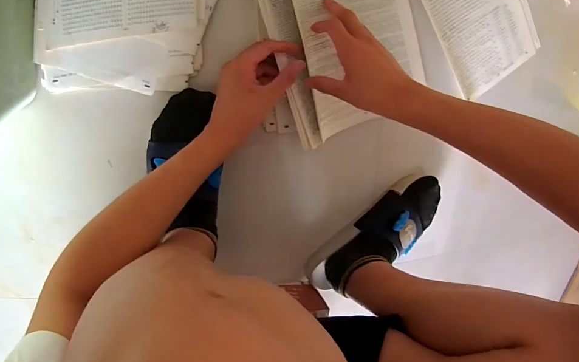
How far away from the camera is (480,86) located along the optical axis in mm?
583

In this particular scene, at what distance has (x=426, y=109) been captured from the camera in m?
0.348

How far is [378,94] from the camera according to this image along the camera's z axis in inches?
15.18

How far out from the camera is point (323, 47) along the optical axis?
0.495 m

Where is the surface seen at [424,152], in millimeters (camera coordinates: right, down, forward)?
(229, -49, 602)

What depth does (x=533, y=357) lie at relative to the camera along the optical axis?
0.220 metres

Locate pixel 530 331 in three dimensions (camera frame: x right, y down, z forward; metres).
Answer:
(0.200, 0.126, 0.245)

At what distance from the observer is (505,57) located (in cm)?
57.0

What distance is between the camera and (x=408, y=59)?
52.2 cm

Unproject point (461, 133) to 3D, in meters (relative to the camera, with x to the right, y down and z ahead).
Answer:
(0.163, -0.045, 0.326)

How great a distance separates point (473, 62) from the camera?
56.0 centimetres

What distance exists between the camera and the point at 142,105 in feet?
1.521

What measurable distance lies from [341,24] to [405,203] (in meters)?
0.309
